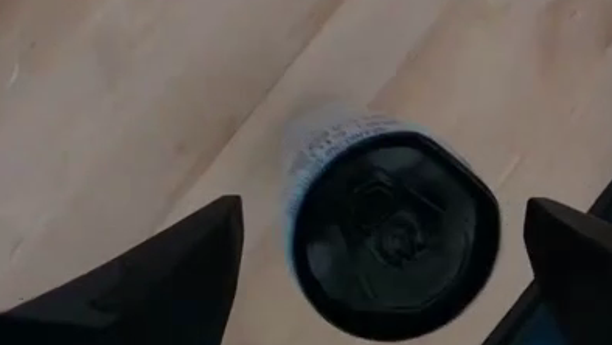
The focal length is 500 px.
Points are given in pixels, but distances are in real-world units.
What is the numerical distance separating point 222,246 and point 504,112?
0.25 m

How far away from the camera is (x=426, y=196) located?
0.13m

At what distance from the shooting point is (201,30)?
0.27m

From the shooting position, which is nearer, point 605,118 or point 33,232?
point 33,232

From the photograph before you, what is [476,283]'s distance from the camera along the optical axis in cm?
13.6

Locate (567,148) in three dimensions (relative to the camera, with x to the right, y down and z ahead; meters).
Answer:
(0.164, -0.015, 0.302)

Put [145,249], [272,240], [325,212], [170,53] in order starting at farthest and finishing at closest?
[272,240], [170,53], [325,212], [145,249]

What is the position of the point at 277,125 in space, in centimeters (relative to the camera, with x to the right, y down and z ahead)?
(-1.5, -2.7, 28.1)

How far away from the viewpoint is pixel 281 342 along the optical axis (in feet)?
1.00

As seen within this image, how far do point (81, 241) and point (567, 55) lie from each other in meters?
0.30

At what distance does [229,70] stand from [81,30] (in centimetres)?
7.6

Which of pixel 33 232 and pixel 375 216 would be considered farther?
pixel 33 232

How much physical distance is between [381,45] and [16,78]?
0.19 meters

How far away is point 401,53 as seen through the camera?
0.28 metres

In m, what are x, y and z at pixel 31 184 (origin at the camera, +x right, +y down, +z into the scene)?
(-0.142, 0.006, 0.275)

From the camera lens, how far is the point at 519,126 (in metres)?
0.30

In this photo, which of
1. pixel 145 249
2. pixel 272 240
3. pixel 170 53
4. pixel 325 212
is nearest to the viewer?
pixel 145 249

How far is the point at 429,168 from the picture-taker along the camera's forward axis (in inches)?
5.19

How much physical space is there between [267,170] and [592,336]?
21.6 centimetres

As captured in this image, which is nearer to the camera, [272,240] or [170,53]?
[170,53]

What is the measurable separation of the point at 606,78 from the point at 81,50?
305 mm

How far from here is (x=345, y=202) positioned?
133 mm

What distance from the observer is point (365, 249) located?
13.6 cm
